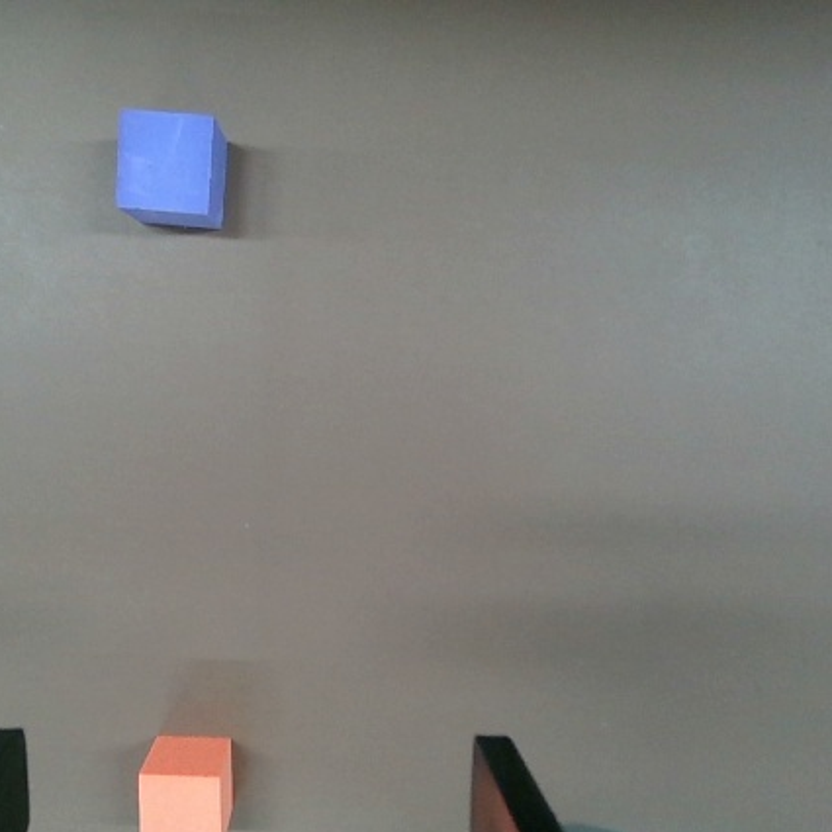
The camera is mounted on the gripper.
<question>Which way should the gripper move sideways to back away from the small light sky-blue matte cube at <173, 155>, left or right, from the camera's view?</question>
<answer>right</answer>
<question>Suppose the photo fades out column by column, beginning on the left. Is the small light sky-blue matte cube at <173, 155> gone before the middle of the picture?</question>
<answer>yes</answer>
